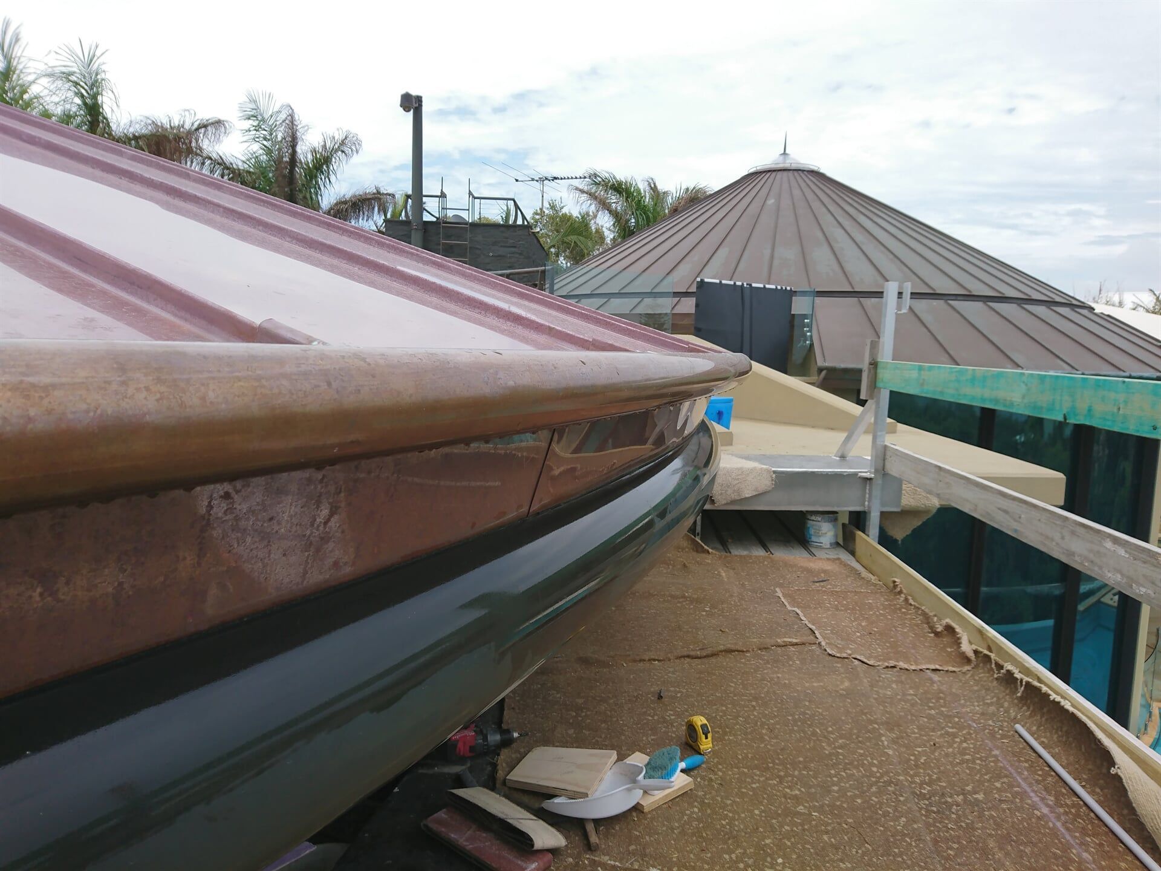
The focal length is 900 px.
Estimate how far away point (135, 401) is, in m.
1.322
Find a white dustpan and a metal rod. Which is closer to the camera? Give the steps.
White dustpan: pixel (611, 793), depth ≈ 217.9 cm
Metal rod: pixel (880, 409), depth ≈ 370.7 cm
Depths: 217.9 < 370.7
Closer: white dustpan
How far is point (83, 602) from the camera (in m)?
1.352
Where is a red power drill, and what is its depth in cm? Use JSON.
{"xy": [481, 740], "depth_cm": 234.1}
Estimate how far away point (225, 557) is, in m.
1.402
